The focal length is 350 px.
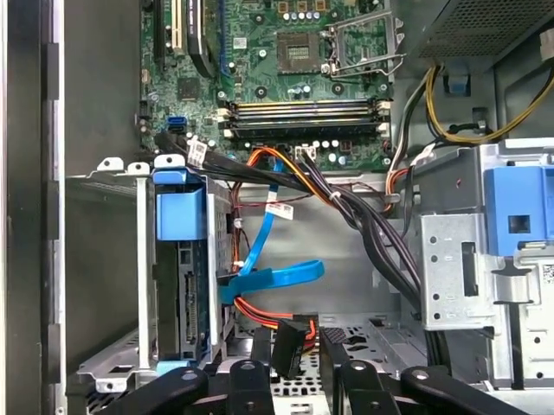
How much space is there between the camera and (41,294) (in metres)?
0.176

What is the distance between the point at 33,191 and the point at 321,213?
24.2cm

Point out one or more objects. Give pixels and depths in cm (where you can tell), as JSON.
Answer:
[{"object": "black cable connector", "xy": [287, 344]}, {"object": "disk", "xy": [183, 285], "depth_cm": 19.4}]

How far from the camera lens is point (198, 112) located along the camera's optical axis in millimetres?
336

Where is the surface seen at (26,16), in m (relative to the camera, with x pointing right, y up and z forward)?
(-0.133, 0.104, 0.182)

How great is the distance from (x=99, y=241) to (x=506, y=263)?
26.6cm

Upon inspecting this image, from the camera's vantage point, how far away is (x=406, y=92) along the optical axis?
338 mm

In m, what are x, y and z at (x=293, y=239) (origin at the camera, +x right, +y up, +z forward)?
(0.019, -0.029, 0.346)

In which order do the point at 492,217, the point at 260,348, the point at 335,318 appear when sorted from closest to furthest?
the point at 260,348 < the point at 492,217 < the point at 335,318

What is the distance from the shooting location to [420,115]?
33.4 cm

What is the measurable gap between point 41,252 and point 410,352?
24.5 centimetres

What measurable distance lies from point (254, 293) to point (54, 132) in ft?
0.744

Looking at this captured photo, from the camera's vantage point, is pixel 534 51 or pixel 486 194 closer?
pixel 486 194

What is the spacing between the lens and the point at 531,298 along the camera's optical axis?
0.583ft

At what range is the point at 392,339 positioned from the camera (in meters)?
0.288

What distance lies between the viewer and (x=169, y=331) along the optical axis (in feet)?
0.630

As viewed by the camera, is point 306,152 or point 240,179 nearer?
point 240,179

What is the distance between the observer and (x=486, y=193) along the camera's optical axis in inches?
7.10
